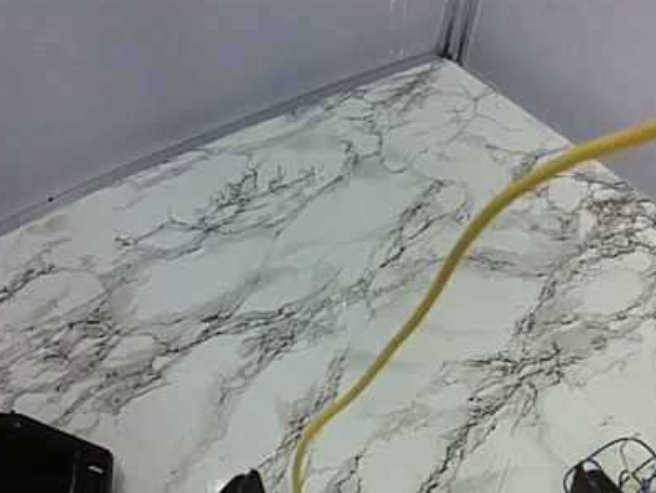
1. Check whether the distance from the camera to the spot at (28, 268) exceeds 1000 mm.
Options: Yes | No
No
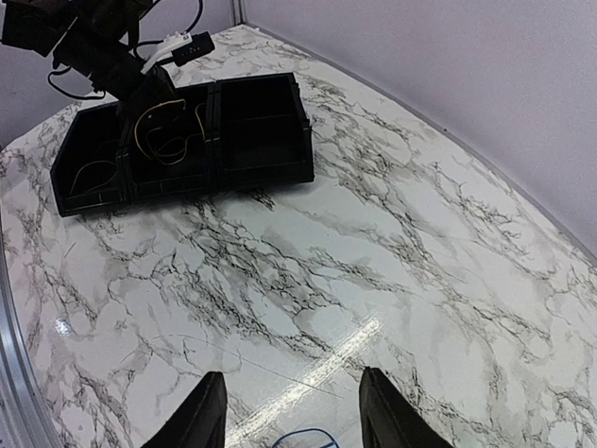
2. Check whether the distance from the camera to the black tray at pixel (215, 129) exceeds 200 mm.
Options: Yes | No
Yes
